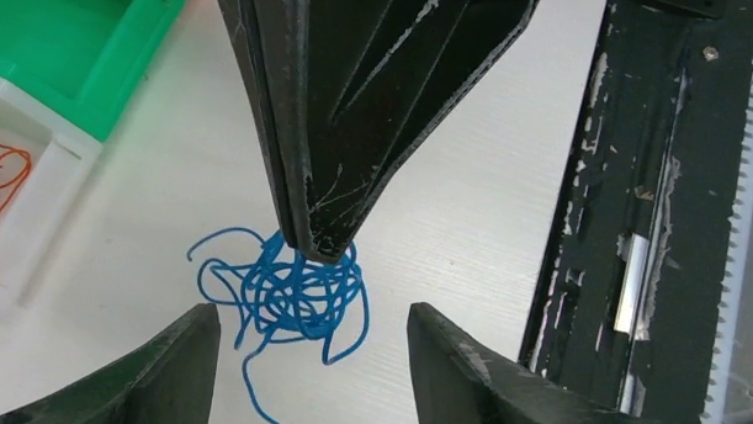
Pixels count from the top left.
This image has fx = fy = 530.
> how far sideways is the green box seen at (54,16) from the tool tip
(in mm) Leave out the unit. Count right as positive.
-190
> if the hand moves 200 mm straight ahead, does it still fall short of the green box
Yes
